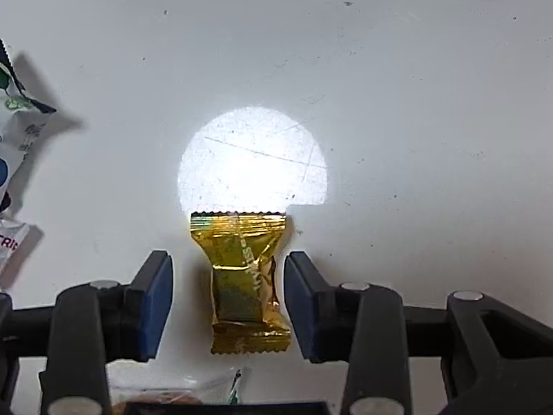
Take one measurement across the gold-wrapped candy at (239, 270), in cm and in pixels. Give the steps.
Actual size ≈ 5.0 cm
Endpoints: (237, 213), (243, 351)
Size in pixels = √((243 - 237)² + (351 - 213)²) = 138 px
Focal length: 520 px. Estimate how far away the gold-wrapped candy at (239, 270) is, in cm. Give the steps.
Depth = focal length · actual size / size in pixels = 520 · 5.0 / 138 = 18.8 cm
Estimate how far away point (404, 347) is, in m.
0.072
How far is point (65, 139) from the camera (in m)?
0.213
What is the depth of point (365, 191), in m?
0.183
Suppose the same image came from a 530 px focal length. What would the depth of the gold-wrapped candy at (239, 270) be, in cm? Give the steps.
Depth = focal length · actual size / size in pixels = 530 · 5.0 / 138 = 19.2 cm
